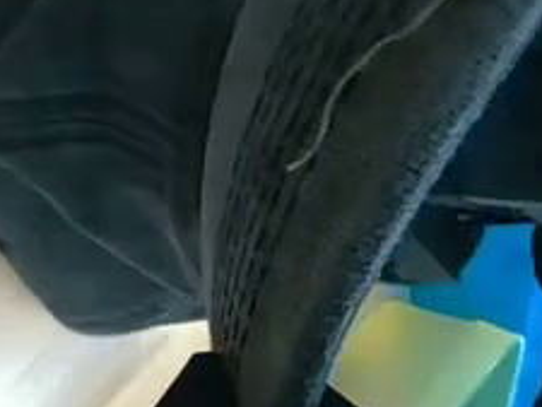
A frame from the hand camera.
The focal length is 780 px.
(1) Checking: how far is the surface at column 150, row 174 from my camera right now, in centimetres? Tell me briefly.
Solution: About 16.0 cm.
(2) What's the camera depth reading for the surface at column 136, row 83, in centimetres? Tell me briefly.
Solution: 15.7 cm from the camera.
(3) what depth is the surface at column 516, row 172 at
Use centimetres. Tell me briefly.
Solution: Depth: 13.0 cm.
